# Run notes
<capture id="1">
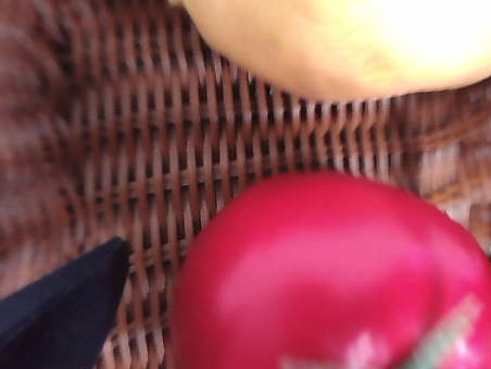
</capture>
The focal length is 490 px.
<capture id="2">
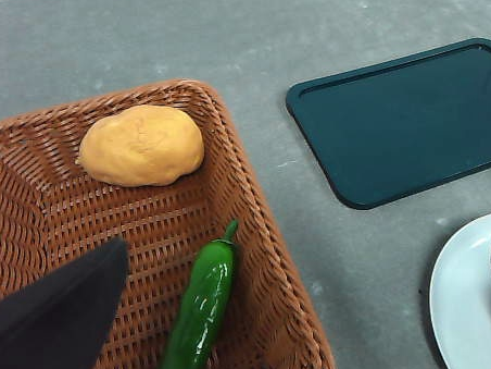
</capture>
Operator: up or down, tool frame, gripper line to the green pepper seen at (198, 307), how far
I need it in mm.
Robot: Down by 154mm.
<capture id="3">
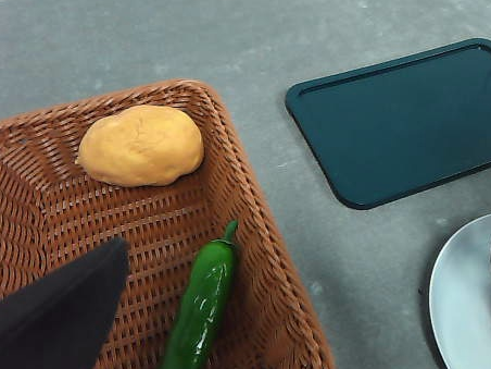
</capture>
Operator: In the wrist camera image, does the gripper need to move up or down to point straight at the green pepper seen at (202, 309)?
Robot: Down.
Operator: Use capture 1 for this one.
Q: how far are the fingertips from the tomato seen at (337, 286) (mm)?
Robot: About 29mm.
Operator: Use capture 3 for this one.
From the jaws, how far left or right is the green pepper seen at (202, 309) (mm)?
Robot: Left by 74mm.
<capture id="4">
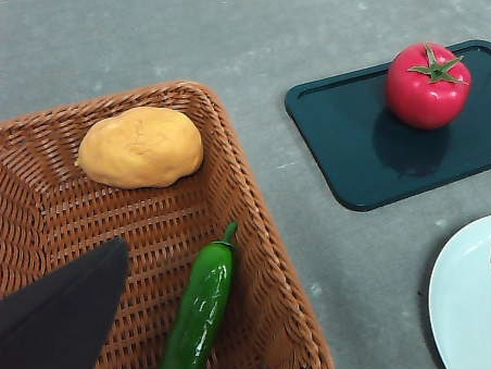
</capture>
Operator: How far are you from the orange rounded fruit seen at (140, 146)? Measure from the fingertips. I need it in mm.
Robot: About 294mm.
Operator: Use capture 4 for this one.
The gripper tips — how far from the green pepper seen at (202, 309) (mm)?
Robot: About 235mm.
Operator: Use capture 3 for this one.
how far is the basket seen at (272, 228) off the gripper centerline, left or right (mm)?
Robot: Left by 29mm.
